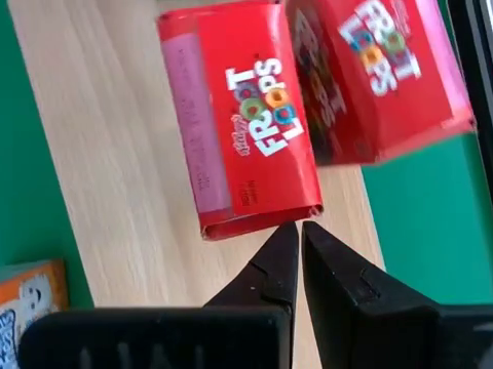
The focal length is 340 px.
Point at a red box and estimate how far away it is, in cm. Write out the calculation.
Location: (226, 41)
Endpoints: (180, 128), (301, 102)
Size in the image = √((301 − 180)² + (128 − 102)²) = 124 px
Actual size ≈ 3.9 cm
Distance from the camera = focal length × actual size / size in the image = 340 × 3.9 / 124 = 10.7 cm
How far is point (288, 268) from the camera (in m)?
0.073
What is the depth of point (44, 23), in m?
0.208
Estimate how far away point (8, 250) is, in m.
0.249
